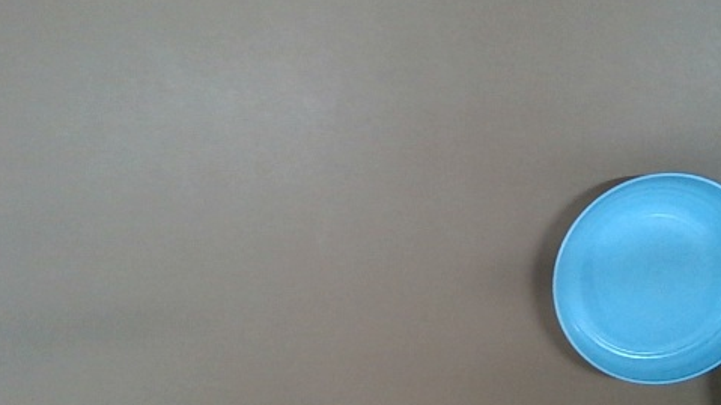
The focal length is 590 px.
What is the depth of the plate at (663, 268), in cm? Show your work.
Physical span: about 19.8 cm
Opposite edges: (662, 173), (662, 383)
Span in pixels = 383 - 173 = 210 px
Distance from the camera = focal length * physical span / span in pixels = 590 * 19.8 / 210 = 55.6 cm
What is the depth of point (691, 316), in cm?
55.2
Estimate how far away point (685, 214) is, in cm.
53.3
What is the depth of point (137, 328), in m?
0.58
